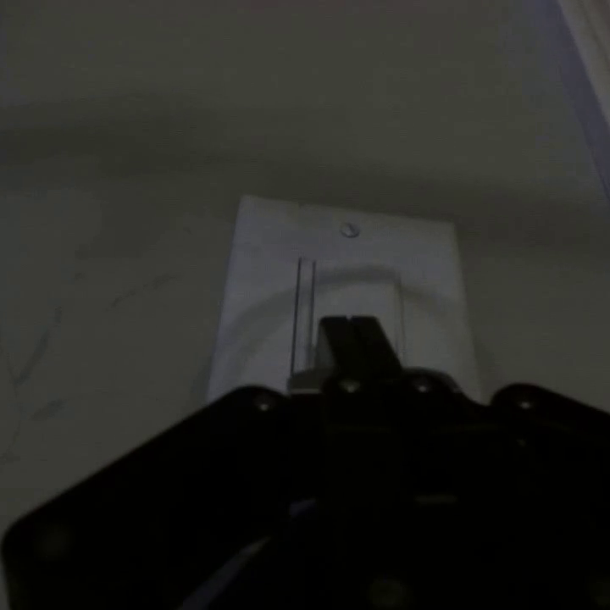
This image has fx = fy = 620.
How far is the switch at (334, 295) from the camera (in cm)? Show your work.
Physical span ≈ 8.5 cm
Endpoints: (223, 298), (465, 293)
Span in the image = √((465 − 223)² + (298 − 293)²) = 242 px
Depth = focal length × physical span ÷ span in the image = 620 × 8.5 ÷ 242 = 21.8 cm
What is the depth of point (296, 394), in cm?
13.6
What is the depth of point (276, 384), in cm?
18.8
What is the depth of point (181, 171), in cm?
24.4
